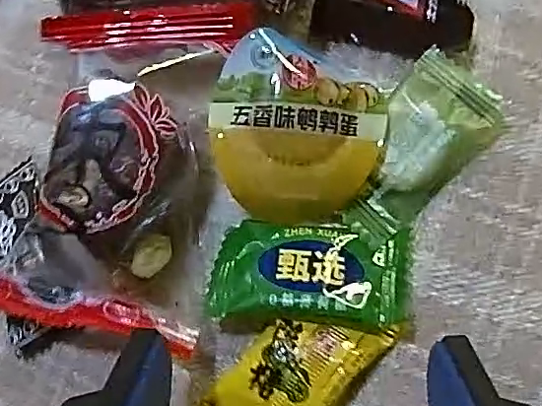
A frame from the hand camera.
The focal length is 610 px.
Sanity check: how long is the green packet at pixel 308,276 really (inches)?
Around 1.8 inches, longest side.
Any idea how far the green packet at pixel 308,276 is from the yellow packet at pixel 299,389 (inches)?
Straight line: 1.0 inches.
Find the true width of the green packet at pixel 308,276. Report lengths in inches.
That'd be about 0.8 inches.
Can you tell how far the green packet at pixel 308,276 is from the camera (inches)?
Roughly 5.4 inches from the viewpoint.
